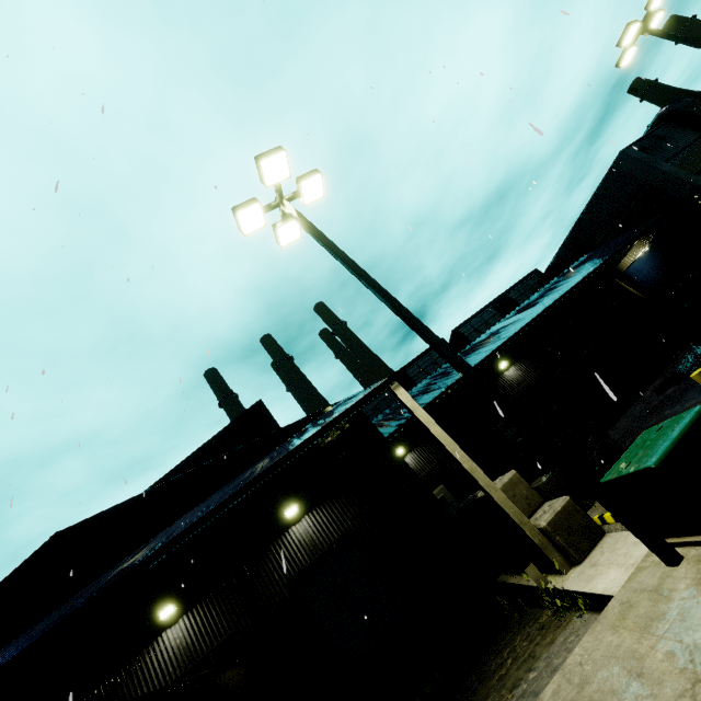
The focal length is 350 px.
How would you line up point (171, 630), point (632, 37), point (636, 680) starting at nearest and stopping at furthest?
1. point (636, 680)
2. point (171, 630)
3. point (632, 37)

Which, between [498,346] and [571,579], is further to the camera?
[498,346]

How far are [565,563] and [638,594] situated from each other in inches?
121

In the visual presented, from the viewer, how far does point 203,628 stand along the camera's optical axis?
462 inches

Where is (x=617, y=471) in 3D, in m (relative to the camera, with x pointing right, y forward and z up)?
(4.01, 5.27, -1.82)

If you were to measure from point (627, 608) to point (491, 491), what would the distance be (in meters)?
3.57

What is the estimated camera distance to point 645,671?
3.59 m

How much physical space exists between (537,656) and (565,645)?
2.63 feet

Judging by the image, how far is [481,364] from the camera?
16516 mm

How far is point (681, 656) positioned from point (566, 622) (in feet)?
13.6

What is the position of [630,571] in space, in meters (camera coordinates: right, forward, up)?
(4.55, 5.70, -3.59)

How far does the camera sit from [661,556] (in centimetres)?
464

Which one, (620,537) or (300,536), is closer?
(620,537)

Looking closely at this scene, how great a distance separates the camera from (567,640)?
20.5 ft

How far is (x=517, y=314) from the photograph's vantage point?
73.7 ft

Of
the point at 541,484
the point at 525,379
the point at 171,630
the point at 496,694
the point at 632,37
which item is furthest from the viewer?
the point at 525,379

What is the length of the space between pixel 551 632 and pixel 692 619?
4.29 metres

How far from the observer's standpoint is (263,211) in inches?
333

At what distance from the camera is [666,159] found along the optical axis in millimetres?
22594

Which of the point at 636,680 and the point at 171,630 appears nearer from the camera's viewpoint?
the point at 636,680

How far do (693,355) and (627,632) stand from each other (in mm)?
14835

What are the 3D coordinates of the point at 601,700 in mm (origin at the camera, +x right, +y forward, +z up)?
(2664, 3715, -3709)

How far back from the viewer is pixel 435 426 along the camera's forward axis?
898 centimetres
